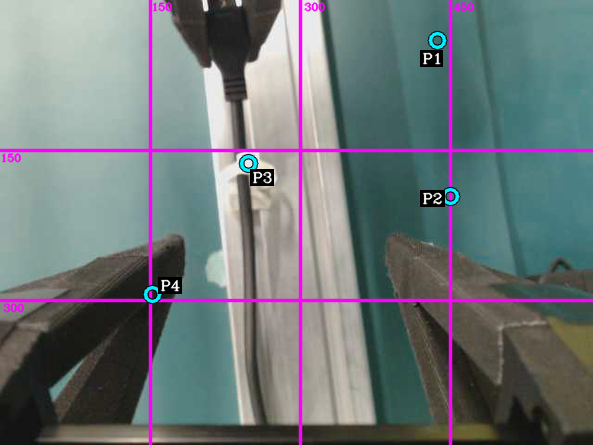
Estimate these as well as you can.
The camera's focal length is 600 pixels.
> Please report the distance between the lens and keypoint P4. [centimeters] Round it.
13
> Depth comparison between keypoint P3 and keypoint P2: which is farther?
keypoint P2
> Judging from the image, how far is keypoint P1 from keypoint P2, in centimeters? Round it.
9
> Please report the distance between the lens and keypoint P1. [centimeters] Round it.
33
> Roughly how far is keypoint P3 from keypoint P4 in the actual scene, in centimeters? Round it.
12
